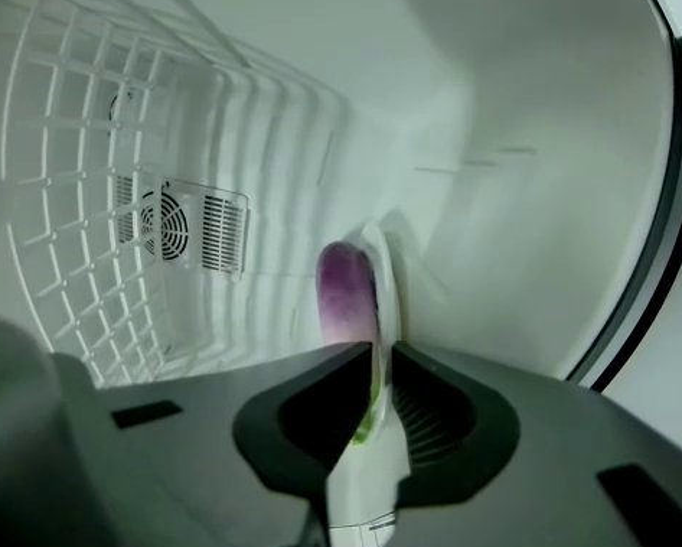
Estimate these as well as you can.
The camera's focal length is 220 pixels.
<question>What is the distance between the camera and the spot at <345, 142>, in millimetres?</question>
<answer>194 mm</answer>
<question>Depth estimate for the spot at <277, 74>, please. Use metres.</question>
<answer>0.148 m</answer>
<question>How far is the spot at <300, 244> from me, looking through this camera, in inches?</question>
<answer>9.7 in</answer>
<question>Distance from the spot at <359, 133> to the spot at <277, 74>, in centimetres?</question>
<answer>9.6 cm</answer>
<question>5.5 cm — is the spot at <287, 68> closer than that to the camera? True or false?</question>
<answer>false</answer>
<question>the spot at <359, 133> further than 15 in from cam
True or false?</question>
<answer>false</answer>
